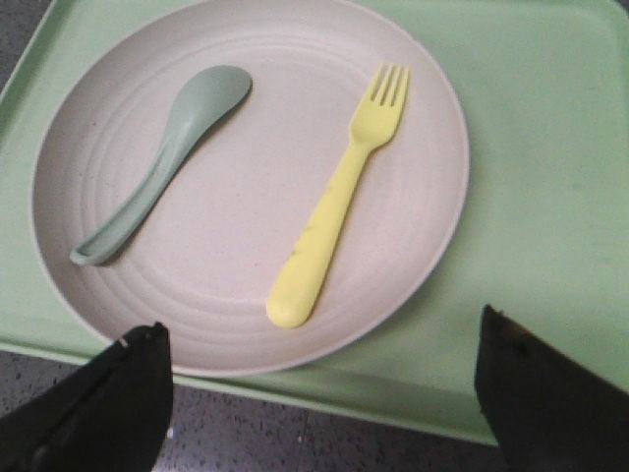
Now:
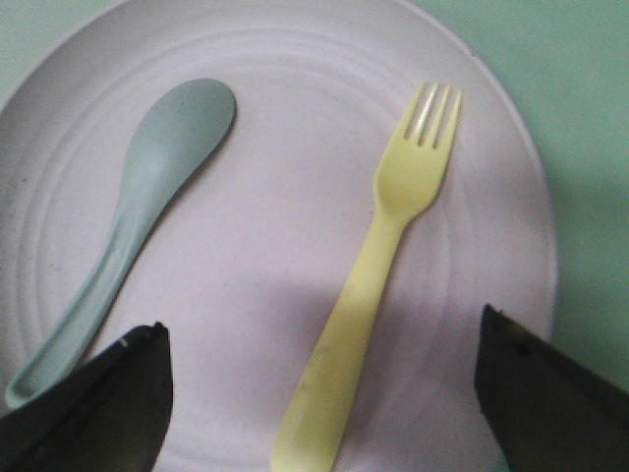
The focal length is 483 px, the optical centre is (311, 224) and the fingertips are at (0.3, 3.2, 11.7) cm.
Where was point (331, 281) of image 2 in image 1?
[315, 191]
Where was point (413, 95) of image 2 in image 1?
[376, 73]
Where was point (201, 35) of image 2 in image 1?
[229, 37]
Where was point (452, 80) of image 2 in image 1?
[403, 60]
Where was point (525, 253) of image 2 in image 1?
[451, 171]
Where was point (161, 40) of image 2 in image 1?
[200, 40]
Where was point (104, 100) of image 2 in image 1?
[156, 77]
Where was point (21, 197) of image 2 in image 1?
[91, 134]
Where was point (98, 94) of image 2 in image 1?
[152, 73]
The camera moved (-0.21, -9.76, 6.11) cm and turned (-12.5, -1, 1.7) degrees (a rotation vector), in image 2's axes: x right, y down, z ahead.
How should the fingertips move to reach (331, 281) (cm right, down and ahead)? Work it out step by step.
Same point in image 1: (315, 191)
Lens distortion: small
With the camera's turn undone = (315, 191) rotated by (12.5, 1, -1.7) degrees = (321, 82)
Parallax in y = 82 - 281 = -199 px
Pixels from centre = 82 - 224 = -142 px
Depth = (focal length × move down - pixels from centre × move ahead) / parallax = (483 × (-9.76) - (-142) × 6.11) / (-199) = (-4714.08 - (-867.62)) / (-199) = -3846.46 / (-199) = 19.3 cm
Right of the camera = (x - centre x) × depth / focal length = (331 - 311) × 19.3 / 483 = 0.8 cm
Down from the camera = (y - centre y) × depth / focal length = (281 - 224) × 19.3 / 483 = 2.3 cm
From the fingertips = (right, down, depth) - fingertips = (0.8, 2.3, 19.3) - (0.3, 3.2, 11.7) = (0.5, -0.9, 7.6) cm
Would the fingertips close on that exact spot? no
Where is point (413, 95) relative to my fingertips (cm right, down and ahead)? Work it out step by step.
Same point in image 1: (376, 73)
Lens distortion: small
With the camera's turn undone = (376, 73) rotated by (12.5, 1, -1.7) degrees = (385, -56)
Parallax in y = -56 - 95 = -151 px
Pixels from centre = -56 - 224 = -280 px
Depth = (focal length × move down - pixels from centre × move ahead) / parallax = (483 × (-9.76) - (-280) × 6.11) / (-151) = (-4714.08 - (-1710.8)) / (-151) = -3003.28 / (-151) = 19.9 cm
Right of the camera = (x - centre x) × depth / focal length = (413 - 311) × 19.9 / 483 = 4.2 cm
Down from the camera = (y - centre y) × depth / focal length = (95 - 224) × 19.9 / 483 = -5.3 cm
From the fingertips = (right, down, depth) - fingertips = (4.2, -5.3, 19.9) - (0.3, 3.2, 11.7) = (3.9, -8.5, 8.2) cm
Would the fingertips close on that exact spot? no
